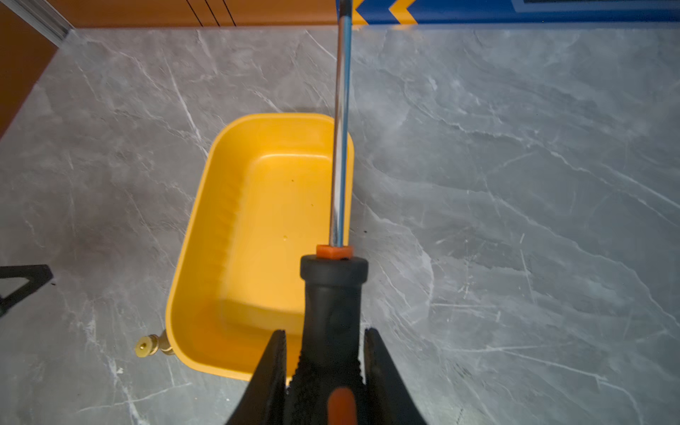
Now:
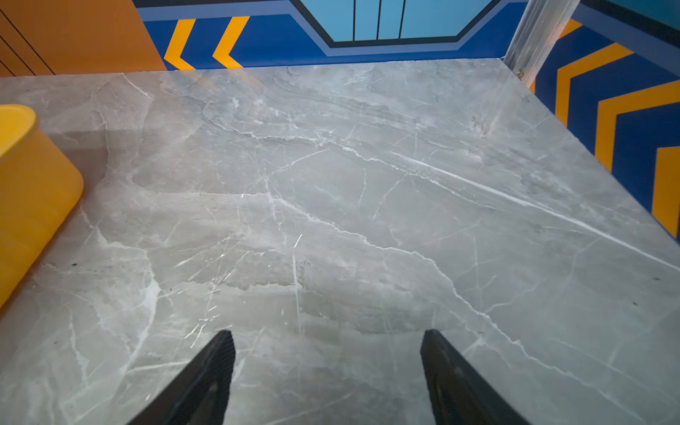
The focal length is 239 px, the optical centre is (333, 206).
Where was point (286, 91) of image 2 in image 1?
[480, 70]
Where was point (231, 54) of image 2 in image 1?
[408, 8]
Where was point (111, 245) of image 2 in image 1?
[383, 220]
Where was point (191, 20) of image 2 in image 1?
out of view
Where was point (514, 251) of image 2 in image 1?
out of view
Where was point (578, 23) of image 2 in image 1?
out of view
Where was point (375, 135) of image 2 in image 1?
[582, 140]
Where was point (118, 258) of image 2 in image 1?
[392, 231]
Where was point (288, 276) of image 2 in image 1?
[519, 264]
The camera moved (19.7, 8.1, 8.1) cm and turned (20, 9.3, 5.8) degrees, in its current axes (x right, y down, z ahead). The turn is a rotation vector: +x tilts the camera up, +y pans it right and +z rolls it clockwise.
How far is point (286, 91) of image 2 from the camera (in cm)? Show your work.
Match in image 1: (480, 70)
Lens distortion: small, but non-square pixels can throw off triangulation
Estimated depth ≈ 32.4 cm
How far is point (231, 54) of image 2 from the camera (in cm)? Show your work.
Match in image 1: (408, 8)
Lens distortion: small, but non-square pixels can throw off triangulation
Estimated depth ≈ 39.7 cm
